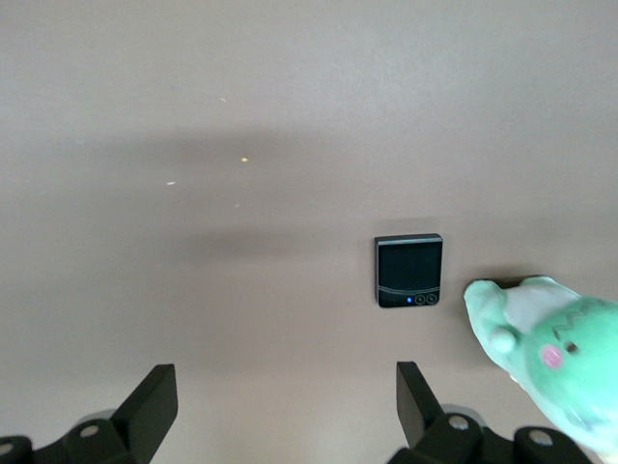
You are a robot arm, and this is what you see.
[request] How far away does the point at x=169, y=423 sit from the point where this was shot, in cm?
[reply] The point at x=169, y=423 sits about 14.0 centimetres away.
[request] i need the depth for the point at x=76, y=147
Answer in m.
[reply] Depth: 0.380 metres.
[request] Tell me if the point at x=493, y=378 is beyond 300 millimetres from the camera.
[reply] Yes.
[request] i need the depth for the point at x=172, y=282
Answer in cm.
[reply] 42.9 centimetres from the camera.
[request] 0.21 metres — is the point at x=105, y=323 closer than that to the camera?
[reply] No.
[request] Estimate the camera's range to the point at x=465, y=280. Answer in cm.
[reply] 43.1 centimetres from the camera.
